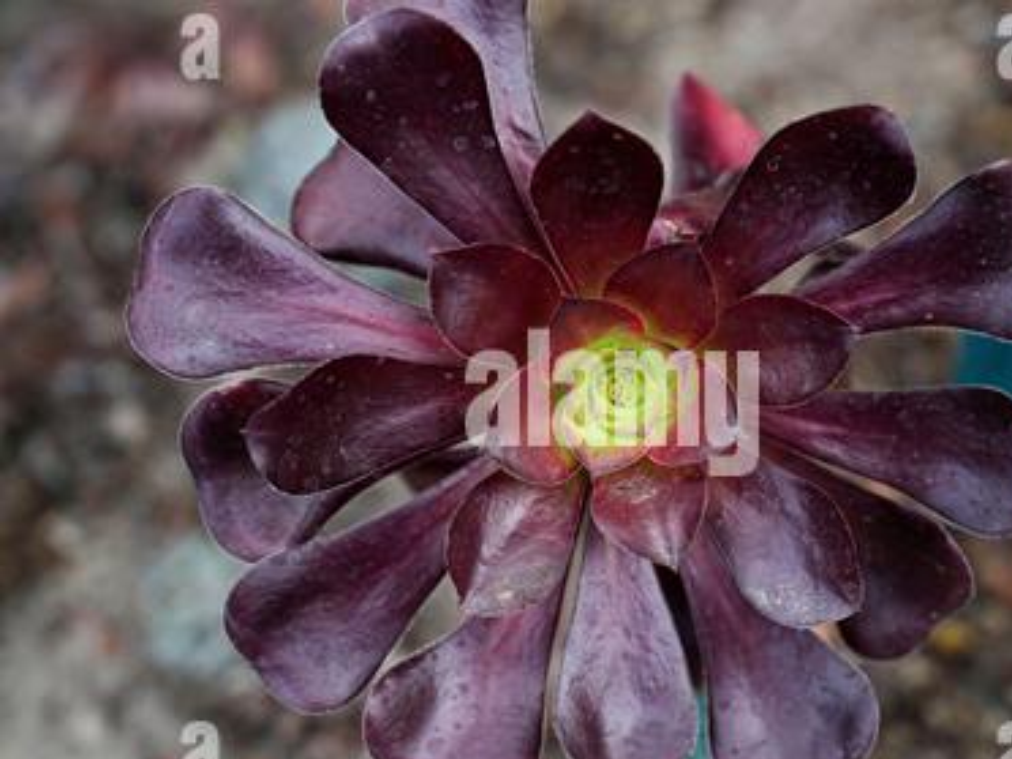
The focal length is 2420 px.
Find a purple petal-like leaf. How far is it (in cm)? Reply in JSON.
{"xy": [257, 297], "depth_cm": 45.0}
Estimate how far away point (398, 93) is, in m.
0.433
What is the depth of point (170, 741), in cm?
67.2
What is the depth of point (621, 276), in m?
0.440
